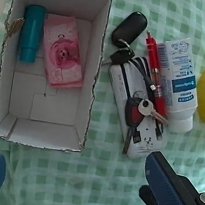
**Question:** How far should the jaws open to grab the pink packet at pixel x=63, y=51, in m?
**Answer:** 0.046 m

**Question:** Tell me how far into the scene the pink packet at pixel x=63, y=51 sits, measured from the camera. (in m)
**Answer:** 0.276 m

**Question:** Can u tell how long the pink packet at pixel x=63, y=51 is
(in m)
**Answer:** 0.096 m

